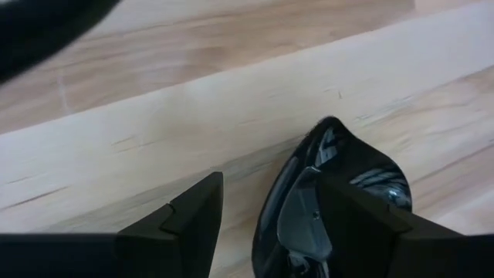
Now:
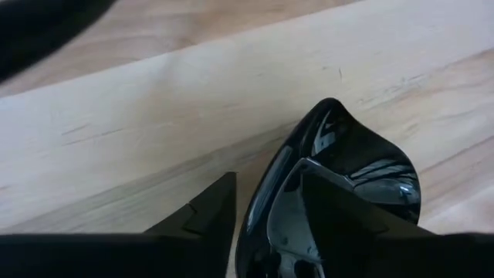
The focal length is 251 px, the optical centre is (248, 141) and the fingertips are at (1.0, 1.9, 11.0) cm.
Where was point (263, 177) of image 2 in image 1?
[274, 183]
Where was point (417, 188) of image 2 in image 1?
[407, 193]
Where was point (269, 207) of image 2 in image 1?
[279, 211]
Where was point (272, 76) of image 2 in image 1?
[282, 97]
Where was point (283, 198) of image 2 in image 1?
[290, 202]
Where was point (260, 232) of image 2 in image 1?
[271, 235]
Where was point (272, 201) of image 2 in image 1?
[281, 206]
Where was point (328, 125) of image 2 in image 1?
[329, 139]
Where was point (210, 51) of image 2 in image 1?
[230, 77]
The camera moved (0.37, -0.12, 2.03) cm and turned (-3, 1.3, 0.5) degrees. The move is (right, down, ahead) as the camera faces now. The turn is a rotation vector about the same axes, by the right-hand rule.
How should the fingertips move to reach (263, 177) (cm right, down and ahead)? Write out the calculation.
Same point in image 1: (274, 183)
Lens distortion: small
Corrected for the turn = (274, 183) rotated by (3, -1.3, -0.5) degrees = (268, 169)
Parallax in y = 169 − 177 = -8 px, too small to triangulate
Estimated depth ≈ 9.4 cm
Right of the camera = (x − centre x) × depth ÷ focal length = (263 − 248) × 9.4 ÷ 251 = 0.6 cm
Down from the camera = (y − centre y) × depth ÷ focal length = (177 − 141) × 9.4 ÷ 251 = 1.3 cm
From the fingertips = (right, down, depth) − fingertips = (0.6, 1.3, 9.4) − (1.0, 1.9, 11.0) = (-0.4, -0.6, -1.6) cm
Between the fingers? maybe
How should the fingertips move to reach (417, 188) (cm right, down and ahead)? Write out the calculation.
Same point in image 1: (407, 193)
Lens distortion: small
Corrected for the turn = (407, 193) rotated by (3, -1.3, -0.5) degrees = (398, 177)
Parallax in x = 398 − 417 = -19 px
Pixels from centre = 398 − 248 = 150 px
Depth = (focal length × move right − pixels from centre × move ahead) ÷ parallax = (251 × 0.37 − 150 × 2.03) ÷ (-19) = (92.87 − 304.5) ÷ (-19) = -211.63 ÷ (-19) = 11.1 cm
Right of the camera = (x − centre x) × depth ÷ focal length = (417 − 248) × 11.1 ÷ 251 = 7.5 cm
Down from the camera = (y − centre y) × depth ÷ focal length = (188 − 141) × 11.1 ÷ 251 = 2.1 cm
From the fingertips = (right, down, depth) − fingertips = (7.5, 2.1, 11.1) − (1.0, 1.9, 11.0) = (6.5, 0.2, 0.1) cm
Between the fingers? no
